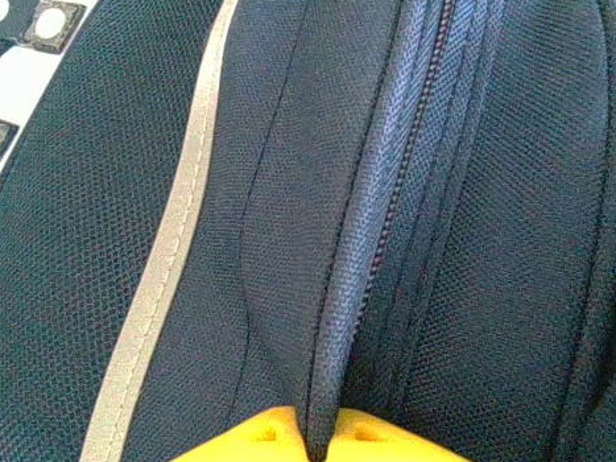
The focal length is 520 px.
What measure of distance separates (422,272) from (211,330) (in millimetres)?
49

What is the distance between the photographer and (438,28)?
9.0 centimetres

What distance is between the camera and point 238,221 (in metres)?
0.116

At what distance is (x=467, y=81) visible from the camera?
0.328 feet

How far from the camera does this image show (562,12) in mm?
115

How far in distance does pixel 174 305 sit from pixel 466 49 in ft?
0.270

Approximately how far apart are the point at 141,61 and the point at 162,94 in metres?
0.013

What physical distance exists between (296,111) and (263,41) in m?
0.025

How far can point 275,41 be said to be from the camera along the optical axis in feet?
0.381

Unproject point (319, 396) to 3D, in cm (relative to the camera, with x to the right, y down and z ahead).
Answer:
(0.2, 2.6, 8.1)

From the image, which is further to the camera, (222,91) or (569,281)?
(222,91)

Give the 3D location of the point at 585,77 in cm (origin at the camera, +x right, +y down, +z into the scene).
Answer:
(5.9, -3.2, 10.9)

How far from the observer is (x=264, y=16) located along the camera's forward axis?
12.0 cm

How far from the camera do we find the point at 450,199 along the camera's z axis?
101mm

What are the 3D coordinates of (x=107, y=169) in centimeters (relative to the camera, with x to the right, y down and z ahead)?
(-5.1, -1.6, 13.1)

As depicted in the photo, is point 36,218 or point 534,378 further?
point 36,218

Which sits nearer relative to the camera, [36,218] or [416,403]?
[416,403]

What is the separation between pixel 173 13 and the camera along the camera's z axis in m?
0.142

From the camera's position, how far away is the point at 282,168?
0.103m

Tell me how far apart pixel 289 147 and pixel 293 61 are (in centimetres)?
2.0

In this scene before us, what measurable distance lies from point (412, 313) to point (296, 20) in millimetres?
68
